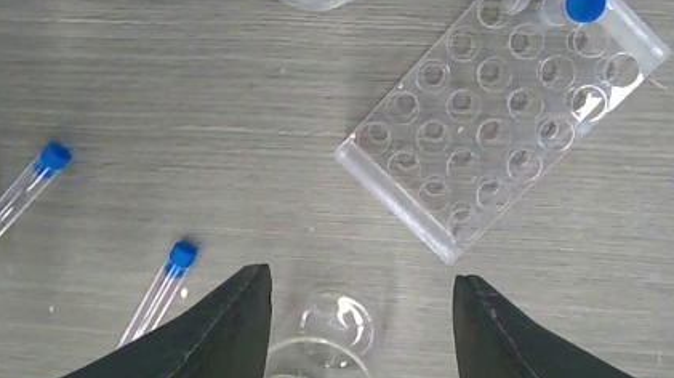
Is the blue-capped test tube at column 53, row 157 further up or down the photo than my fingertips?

up

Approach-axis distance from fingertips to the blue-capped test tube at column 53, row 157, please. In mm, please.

147 millimetres

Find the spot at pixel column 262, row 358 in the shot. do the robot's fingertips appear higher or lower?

higher

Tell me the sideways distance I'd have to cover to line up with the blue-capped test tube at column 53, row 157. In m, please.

left 0.162 metres

